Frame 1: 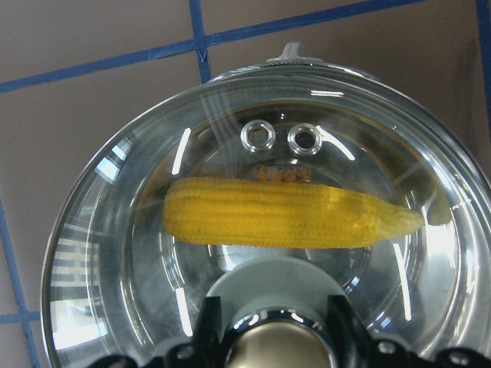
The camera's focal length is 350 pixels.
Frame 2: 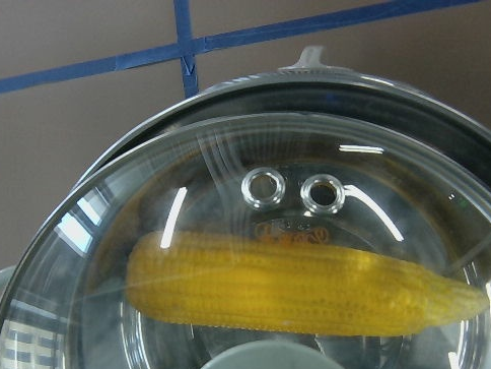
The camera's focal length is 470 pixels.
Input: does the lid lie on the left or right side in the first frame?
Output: left
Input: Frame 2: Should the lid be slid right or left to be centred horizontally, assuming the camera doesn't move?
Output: left
